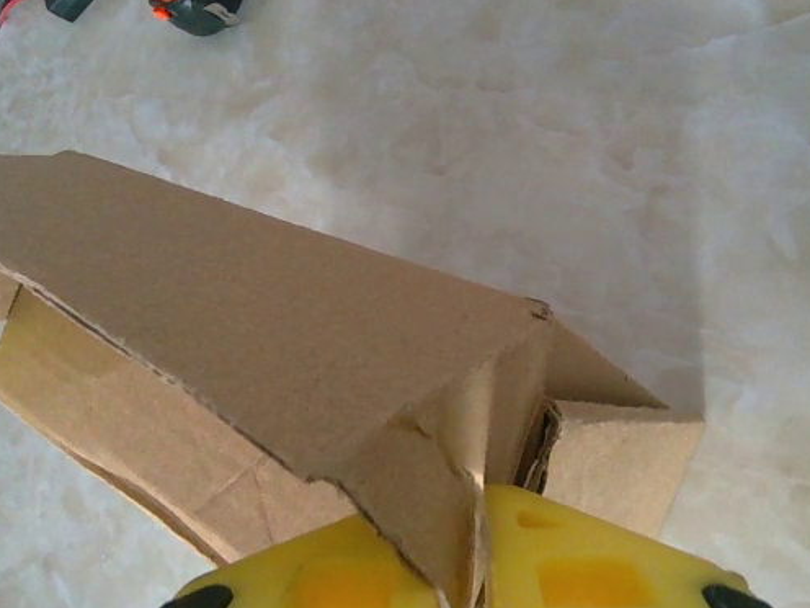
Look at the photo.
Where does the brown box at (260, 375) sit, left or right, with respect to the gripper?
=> The brown box at (260, 375) lies to the gripper's left.
